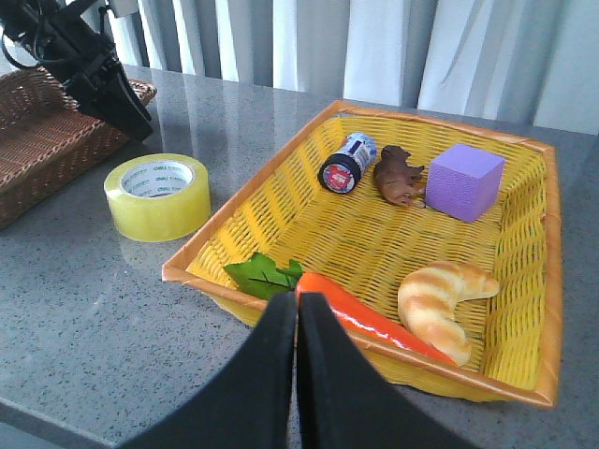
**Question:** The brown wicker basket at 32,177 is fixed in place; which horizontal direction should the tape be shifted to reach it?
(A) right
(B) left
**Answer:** B

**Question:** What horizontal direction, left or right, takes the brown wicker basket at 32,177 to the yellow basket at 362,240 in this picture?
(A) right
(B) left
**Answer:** A

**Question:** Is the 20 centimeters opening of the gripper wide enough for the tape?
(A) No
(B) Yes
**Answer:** B

